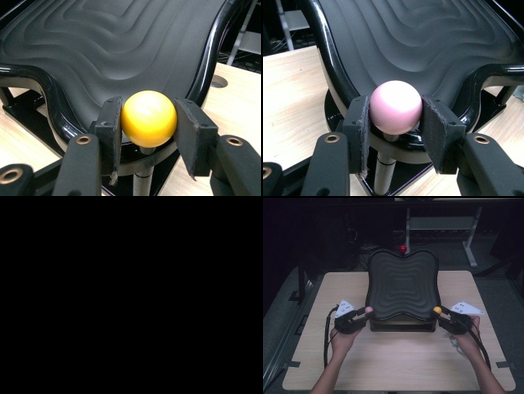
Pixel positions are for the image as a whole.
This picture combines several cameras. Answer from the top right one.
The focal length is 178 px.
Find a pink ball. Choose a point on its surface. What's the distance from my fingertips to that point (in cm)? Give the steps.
Where the fingertips would meet: at (394, 109), depth ≈ 11.4 cm
Pink ball: at (395, 107), depth ≈ 8.3 cm
Forward = object depth − fingertip depth = 8.3 − 11.4 = -3.1 cm
Right of the fingertips ≈ -0.2 cm
Down from the fingertips ≈ -0.3 cm
Straight-line distance = √(forward² + right² + down²) = √((-3.1)² + (-0.2)² + (-0.3)²) = 3.1 cm
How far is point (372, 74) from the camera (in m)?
0.146
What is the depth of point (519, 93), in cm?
33.1
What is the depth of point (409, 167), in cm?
20.5
